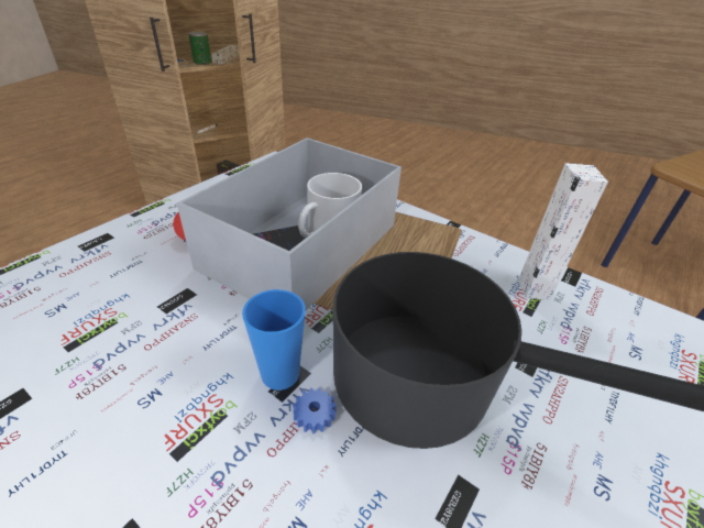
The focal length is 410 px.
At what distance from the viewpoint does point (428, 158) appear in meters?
2.539

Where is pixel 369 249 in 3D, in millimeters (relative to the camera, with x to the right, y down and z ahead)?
(30, -26, 710)

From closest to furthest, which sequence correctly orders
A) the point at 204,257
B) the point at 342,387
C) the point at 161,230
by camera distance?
the point at 342,387
the point at 204,257
the point at 161,230

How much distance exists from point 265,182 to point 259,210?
0.052 metres

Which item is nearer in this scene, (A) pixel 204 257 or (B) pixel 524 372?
(B) pixel 524 372

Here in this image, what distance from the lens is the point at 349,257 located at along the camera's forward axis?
651mm

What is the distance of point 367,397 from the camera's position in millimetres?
413

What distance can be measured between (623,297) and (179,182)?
161.5cm

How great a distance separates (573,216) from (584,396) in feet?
0.750

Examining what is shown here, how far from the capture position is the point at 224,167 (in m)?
2.106

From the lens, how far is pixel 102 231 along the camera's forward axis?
0.715 m

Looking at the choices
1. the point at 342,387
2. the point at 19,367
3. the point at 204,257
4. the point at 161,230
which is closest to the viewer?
the point at 342,387

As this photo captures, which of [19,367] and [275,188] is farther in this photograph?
[275,188]

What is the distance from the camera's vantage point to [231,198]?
0.656 m

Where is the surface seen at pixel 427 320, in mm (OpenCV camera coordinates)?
(107, 80, 580)

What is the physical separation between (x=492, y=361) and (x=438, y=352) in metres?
0.070

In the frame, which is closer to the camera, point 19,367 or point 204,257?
point 19,367

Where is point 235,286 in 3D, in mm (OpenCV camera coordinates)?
(-171, 33, 604)

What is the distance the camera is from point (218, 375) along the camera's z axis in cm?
49.8

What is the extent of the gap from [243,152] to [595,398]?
2071 millimetres

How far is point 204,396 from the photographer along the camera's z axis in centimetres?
47.5

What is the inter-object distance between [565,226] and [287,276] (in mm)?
376

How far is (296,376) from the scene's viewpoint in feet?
1.610
